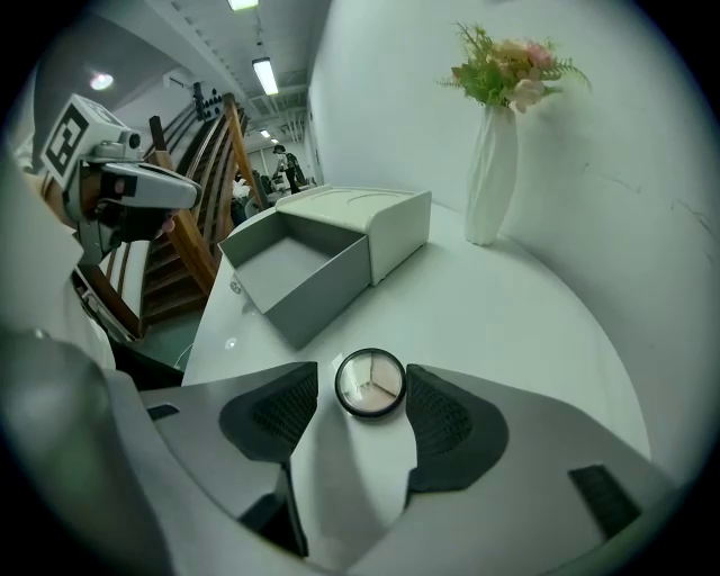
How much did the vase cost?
The photo can't tell me what the vase cost.
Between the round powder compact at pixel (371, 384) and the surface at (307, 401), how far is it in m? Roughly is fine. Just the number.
0.04
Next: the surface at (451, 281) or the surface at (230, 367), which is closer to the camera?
surface at (230, 367)
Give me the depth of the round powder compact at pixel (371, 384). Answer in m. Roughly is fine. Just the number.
0.10
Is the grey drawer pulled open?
Yes, it's open.
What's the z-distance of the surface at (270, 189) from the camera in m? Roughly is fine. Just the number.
3.14
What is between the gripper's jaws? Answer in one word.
Compact
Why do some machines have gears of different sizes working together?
Gears of different sizes let a machine trade speed for turning force, or the other way round.
